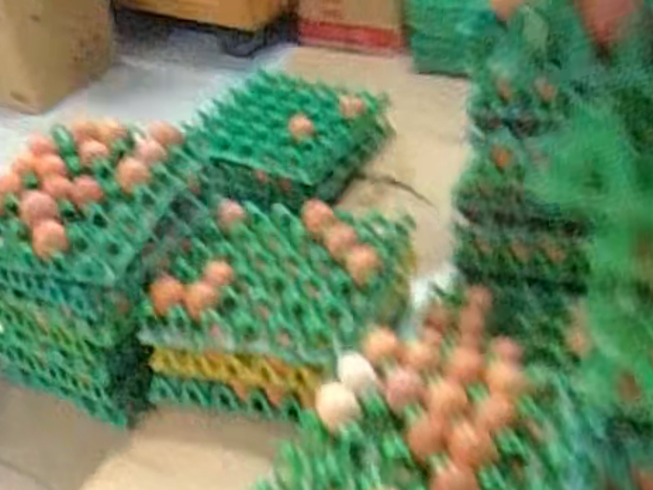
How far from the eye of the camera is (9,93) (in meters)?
2.321

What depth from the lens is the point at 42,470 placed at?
1.269 m

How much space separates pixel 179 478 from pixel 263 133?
692mm

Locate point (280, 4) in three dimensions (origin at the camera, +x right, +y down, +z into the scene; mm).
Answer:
(-131, -685, 2470)

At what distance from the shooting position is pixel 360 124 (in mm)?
1578

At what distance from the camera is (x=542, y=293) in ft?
3.973

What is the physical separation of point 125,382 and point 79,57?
1.354m

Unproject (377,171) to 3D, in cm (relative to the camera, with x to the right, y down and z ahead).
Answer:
(9.3, -13.5, 158.6)

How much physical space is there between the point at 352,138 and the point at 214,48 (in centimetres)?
107.4

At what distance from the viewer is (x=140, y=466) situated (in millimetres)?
1107

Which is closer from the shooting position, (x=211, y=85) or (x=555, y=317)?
(x=555, y=317)

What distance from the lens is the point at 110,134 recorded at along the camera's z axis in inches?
50.46

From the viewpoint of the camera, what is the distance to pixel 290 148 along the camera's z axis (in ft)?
4.913

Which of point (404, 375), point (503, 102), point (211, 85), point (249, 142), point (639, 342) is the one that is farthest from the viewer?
point (211, 85)

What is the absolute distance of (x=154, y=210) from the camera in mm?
1198

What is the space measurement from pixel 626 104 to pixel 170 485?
33.74 inches

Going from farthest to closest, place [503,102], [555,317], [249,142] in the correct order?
[249,142] > [555,317] > [503,102]

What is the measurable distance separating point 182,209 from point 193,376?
283 millimetres

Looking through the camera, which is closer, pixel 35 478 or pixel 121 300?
pixel 121 300

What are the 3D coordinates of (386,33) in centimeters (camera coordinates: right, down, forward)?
(15.7, -55.6, 228.4)

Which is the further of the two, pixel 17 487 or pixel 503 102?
pixel 17 487

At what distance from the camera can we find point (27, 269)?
1.134m

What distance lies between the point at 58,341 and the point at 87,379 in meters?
0.079
